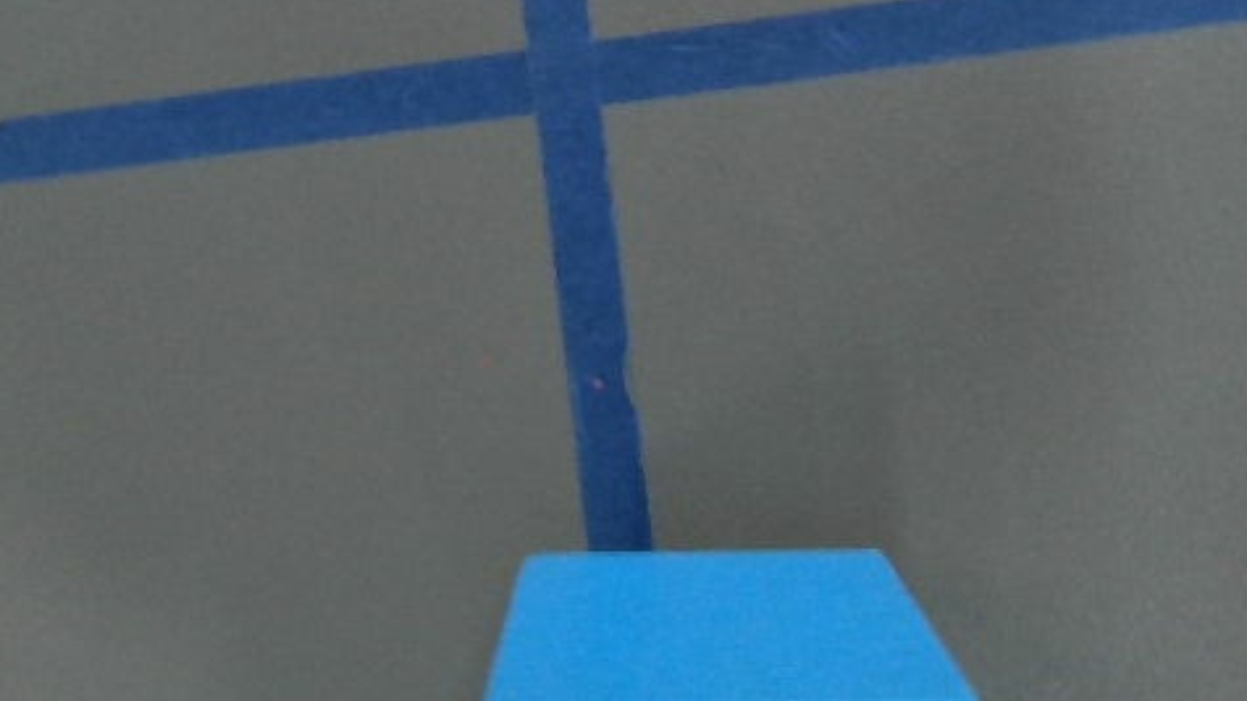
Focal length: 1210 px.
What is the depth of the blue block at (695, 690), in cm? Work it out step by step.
Real size ≈ 4.6 cm
Endpoints: (489, 690), (970, 690)
Size in pixels = 970 − 489 = 481 px
Depth = focal length × real size / size in pixels = 1210 × 4.6 / 481 = 11.6 cm
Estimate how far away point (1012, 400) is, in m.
0.178
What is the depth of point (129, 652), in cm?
18.8
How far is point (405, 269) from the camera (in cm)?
18.6
